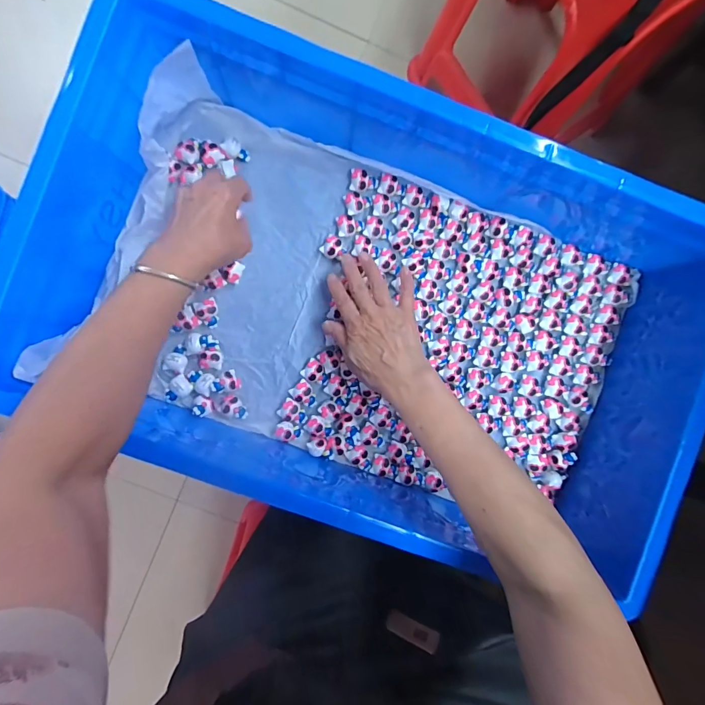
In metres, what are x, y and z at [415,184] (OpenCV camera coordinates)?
(0.076, -0.200, 0.474)

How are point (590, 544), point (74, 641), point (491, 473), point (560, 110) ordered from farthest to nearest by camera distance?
point (560, 110) → point (590, 544) → point (491, 473) → point (74, 641)

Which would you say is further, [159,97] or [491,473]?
[159,97]

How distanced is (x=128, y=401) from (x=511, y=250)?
1.473 feet

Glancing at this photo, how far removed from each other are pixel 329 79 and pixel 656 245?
0.42m

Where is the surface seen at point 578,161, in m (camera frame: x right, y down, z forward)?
(0.216, -0.183, 0.379)

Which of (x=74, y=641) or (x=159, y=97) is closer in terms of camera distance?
(x=74, y=641)

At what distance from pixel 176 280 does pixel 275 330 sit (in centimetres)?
16.2

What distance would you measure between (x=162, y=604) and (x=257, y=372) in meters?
0.82

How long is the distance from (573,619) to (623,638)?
3.0 centimetres

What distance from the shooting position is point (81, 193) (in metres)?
0.38

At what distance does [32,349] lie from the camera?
373 mm

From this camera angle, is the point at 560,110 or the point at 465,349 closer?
the point at 465,349

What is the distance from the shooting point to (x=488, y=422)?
48.6 centimetres

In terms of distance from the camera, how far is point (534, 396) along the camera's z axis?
0.50 meters

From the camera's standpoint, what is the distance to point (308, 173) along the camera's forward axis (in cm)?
49.0

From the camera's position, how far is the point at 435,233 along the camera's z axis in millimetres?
496

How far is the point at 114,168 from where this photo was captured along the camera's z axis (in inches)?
16.27

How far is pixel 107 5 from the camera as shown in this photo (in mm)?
339

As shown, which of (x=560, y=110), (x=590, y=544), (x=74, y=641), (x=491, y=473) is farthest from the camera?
(x=560, y=110)

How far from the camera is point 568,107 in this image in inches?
27.70

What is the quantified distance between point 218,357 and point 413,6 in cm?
105.3

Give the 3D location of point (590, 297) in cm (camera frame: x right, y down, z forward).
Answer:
(30.3, -7.0, 50.2)
